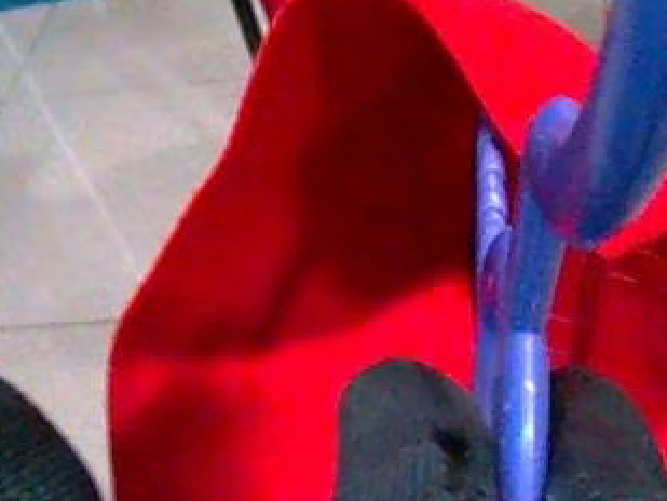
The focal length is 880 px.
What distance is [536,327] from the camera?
0.273 feet

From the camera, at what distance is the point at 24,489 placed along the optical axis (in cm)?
10.2

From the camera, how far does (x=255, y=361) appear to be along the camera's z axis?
15.3 cm

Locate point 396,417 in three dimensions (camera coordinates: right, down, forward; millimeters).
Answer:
(6, 15, 73)

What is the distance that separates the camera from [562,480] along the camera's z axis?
71 millimetres

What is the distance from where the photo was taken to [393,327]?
0.497 feet

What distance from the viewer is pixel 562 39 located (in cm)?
12.5

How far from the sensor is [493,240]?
9.8cm

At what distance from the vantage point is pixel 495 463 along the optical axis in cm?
7.4

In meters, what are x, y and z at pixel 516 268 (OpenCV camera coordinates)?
(0.017, 0.002, 0.080)

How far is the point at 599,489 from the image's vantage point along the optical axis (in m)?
0.068

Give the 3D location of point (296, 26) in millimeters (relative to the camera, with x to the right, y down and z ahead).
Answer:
(-5, -30, 123)
